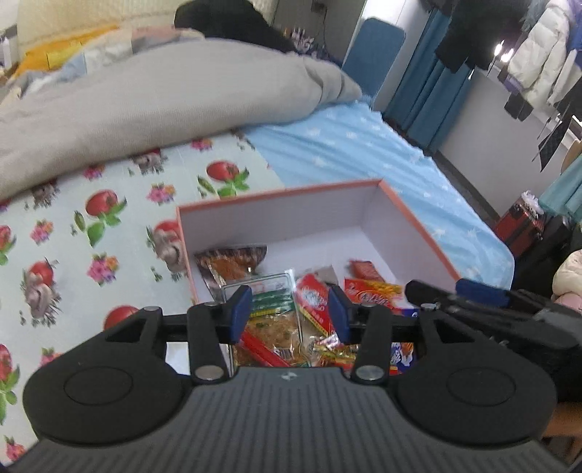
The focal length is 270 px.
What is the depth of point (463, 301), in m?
0.150
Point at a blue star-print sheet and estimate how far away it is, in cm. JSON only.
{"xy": [364, 153], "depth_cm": 73.3}
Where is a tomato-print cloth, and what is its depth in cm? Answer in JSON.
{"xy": [91, 233], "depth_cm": 37.6}
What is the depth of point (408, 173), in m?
0.728
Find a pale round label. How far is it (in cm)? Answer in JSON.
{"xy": [312, 299], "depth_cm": 36.5}
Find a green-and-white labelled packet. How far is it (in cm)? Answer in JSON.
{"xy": [273, 297], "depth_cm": 34.8}
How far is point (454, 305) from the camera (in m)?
0.153
